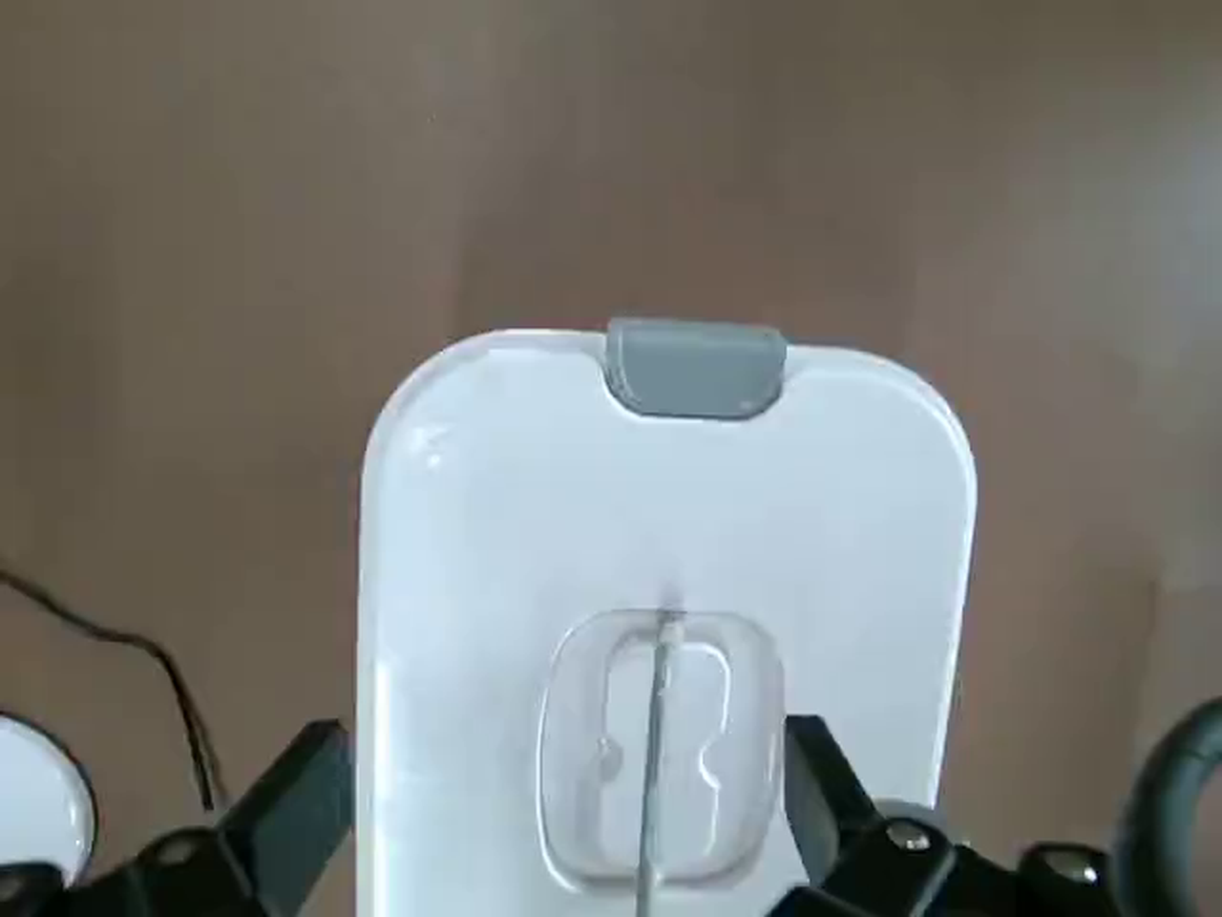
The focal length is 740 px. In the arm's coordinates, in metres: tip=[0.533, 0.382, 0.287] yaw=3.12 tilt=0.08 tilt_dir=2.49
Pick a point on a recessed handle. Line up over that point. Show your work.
Recessed handle: at (667, 744)
Spot straight below the gripper: (569, 554)
Gap right in the picture ≈ 0.038 m
Gap up in the picture ≈ -0.080 m
Picture right, in the arm's axes = (cos(yaw), sin(yaw)) = (cos(3.12), sin(3.12)) = (-1.000, 0.022)
Picture up, in the arm's axes = (-sin(yaw), cos(yaw)) = (-0.022, -1.000)
Move = gap right × picture right + gap up × picture up = 0.038 × (-1.000, 0.022) + (-0.080) × (-0.022, -1.000) = (-0.036, 0.081) m
Target = tip + move = (0.533, 0.382) + (-0.036, 0.081) = (0.497, 0.463) m
Length of the move = √((-0.036)² + 0.081²) = 0.089 m
Lined up already (within 0.02 m)? 0.089 ≥ 0.02, so no
